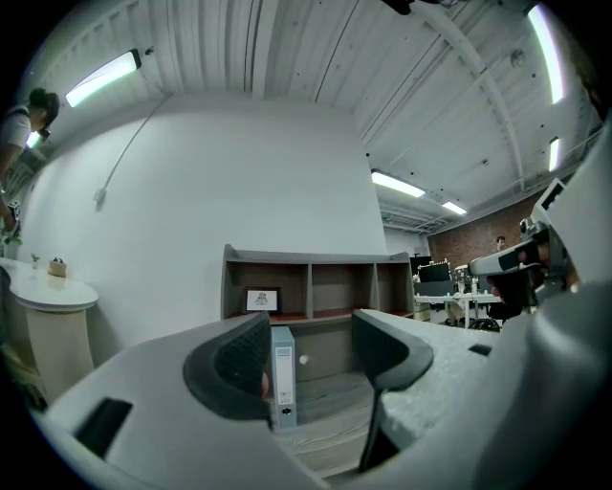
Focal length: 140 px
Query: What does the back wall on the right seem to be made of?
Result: It seems to be made of reddish-brown brick.
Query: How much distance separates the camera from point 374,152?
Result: 1.73 m
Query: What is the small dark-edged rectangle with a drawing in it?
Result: A framed picture
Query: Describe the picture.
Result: A wide-angle view from between a gripper's jaws shows a light blue binder standing on a desk with a grey shelf unit, in an office with white walls, a metal ceiling and a person at the left edge.
